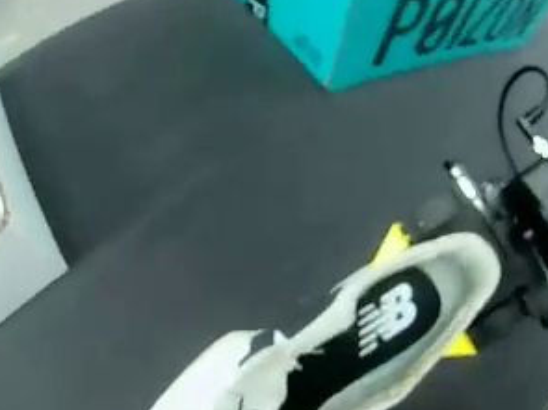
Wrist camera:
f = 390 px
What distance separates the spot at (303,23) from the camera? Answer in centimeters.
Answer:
Roughly 37.6 centimeters from the viewpoint.
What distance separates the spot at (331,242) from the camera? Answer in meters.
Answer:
Close to 0.334 meters.
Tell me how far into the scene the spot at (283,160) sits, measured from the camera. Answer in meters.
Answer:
Depth: 0.367 meters.
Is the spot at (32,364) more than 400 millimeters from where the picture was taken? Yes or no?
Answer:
No
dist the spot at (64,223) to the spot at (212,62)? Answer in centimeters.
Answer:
About 23.4 centimeters apart.
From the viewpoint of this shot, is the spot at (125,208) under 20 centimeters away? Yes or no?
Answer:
No
